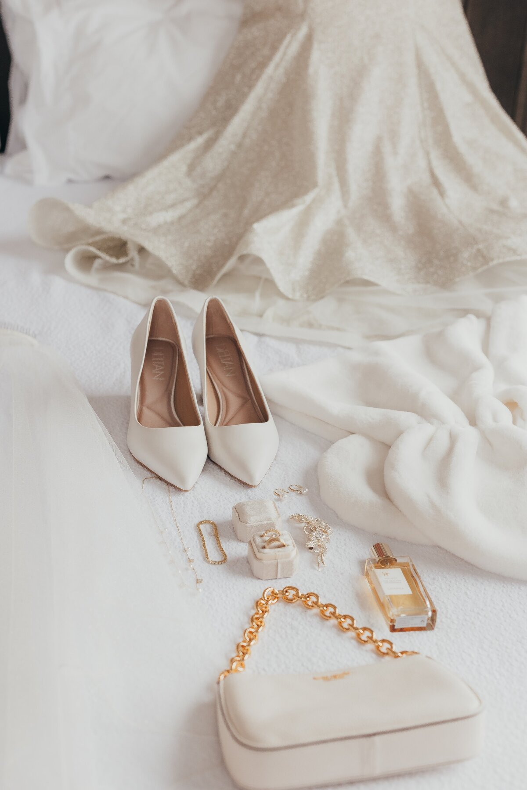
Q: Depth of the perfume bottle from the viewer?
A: about 0.944 meters
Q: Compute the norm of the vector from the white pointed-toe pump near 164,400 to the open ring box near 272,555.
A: about 0.299 meters
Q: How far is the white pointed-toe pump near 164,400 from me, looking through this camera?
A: about 1.203 meters
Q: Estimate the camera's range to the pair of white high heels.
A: about 1.203 meters
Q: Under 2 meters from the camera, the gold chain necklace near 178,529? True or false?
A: true
